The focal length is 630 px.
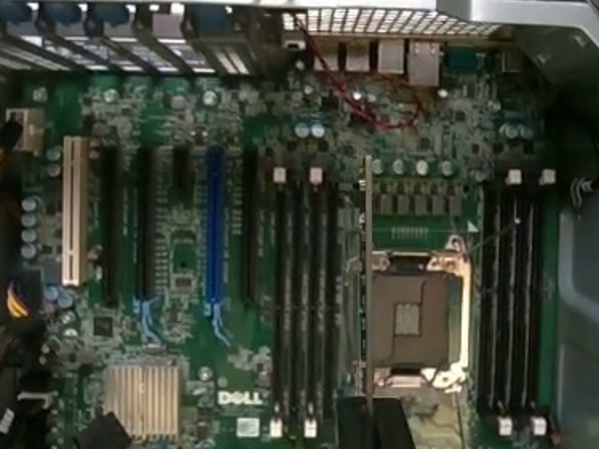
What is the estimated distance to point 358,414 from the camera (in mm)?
128

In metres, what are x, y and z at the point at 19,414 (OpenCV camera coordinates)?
(-0.161, 0.109, 0.373)

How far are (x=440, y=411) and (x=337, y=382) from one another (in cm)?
6.5

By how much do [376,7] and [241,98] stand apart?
16.6 centimetres

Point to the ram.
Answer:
[368,269]

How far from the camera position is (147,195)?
372 millimetres

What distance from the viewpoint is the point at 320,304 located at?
1.258ft

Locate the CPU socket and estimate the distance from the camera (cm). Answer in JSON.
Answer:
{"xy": [414, 318], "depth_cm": 38.4}

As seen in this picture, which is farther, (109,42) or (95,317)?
(95,317)

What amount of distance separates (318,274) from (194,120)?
4.67 inches

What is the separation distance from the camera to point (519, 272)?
381mm

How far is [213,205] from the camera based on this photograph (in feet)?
1.22

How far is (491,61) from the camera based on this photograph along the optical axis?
14.43 inches

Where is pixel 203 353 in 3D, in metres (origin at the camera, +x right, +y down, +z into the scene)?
(-0.058, 0.078, 0.388)

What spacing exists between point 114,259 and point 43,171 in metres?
0.07

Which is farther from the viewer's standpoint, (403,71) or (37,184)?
(37,184)

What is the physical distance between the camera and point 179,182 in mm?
375

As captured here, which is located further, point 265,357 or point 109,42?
point 265,357

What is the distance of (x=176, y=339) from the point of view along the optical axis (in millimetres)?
387
